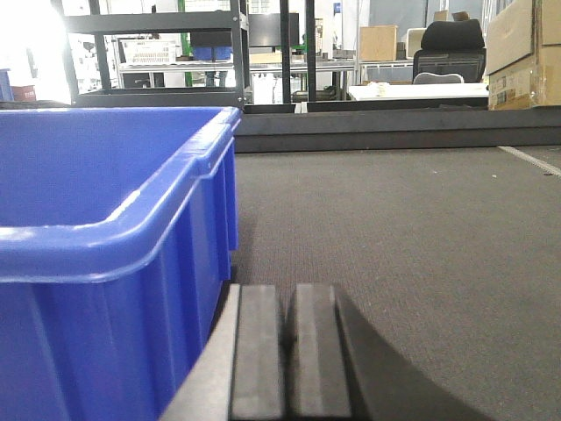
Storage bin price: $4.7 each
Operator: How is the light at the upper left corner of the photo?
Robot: Very bright and overexposed
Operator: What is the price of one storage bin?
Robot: One storage bin costs $4.7.
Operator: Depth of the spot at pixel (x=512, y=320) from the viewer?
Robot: 37.3 centimetres.
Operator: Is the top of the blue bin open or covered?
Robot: The top of the blue bin is open.
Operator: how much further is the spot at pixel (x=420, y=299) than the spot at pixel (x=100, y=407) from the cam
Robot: 21.7 centimetres.
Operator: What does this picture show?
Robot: A dark tabletop with a big blue plastic bin on the left, dark gripper fingers at the bottom edge, and shelves, cardboard boxes and an office chair in the background.
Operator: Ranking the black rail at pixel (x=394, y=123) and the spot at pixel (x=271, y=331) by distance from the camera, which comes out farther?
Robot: The black rail at pixel (x=394, y=123).
